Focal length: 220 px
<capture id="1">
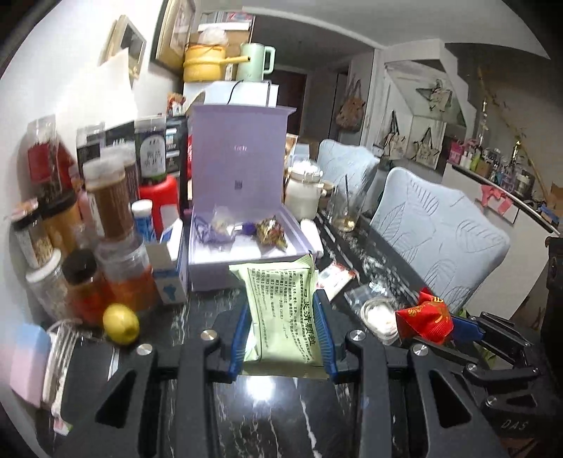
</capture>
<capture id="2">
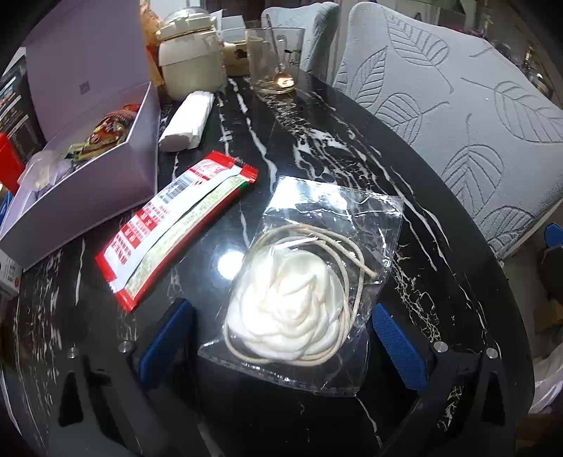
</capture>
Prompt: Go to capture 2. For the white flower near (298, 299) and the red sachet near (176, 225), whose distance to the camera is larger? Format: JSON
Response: {"value": "red sachet"}

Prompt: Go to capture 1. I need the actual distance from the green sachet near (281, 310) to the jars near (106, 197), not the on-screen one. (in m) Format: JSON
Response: {"value_m": 0.240}

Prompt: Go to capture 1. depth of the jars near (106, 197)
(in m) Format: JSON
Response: {"value_m": 0.191}

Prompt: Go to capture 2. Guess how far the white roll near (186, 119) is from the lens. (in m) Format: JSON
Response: {"value_m": 0.194}

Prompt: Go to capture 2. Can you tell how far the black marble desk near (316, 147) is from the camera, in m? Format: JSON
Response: {"value_m": 0.193}

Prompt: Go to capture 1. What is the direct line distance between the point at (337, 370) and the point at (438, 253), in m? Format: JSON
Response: {"value_m": 0.549}

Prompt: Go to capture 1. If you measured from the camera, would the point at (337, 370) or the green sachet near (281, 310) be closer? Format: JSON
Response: {"value": "point at (337, 370)"}

